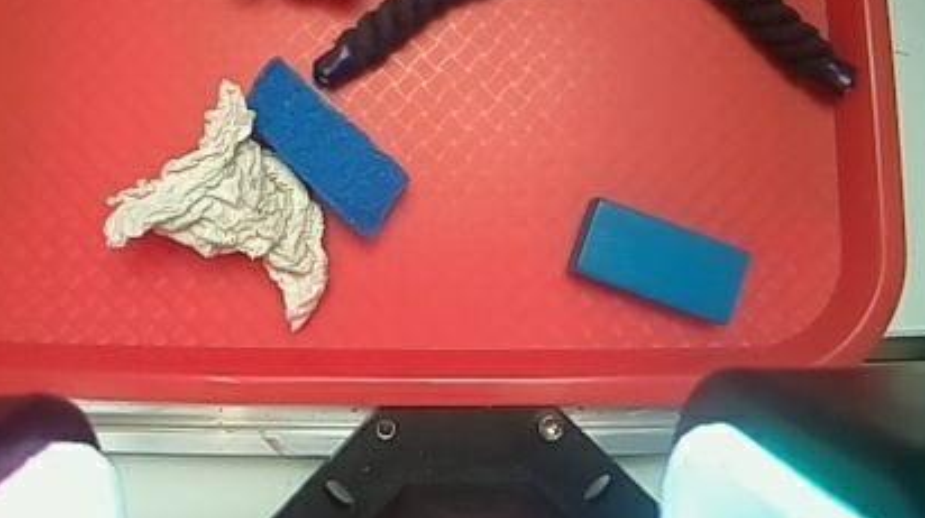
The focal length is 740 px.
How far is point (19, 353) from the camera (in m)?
0.30
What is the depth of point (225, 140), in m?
0.27
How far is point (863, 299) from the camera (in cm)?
27.3
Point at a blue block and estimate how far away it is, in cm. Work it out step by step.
Location: (658, 261)
Opposite edges: (580, 233), (742, 292)
Size in the image = sqrt((742 - 580)^2 + (292 - 233)^2) = 172 px
True size ≈ 6.7 cm
Depth = focal length * true size / size in the image = 740 * 6.7 / 172 = 28.8 cm
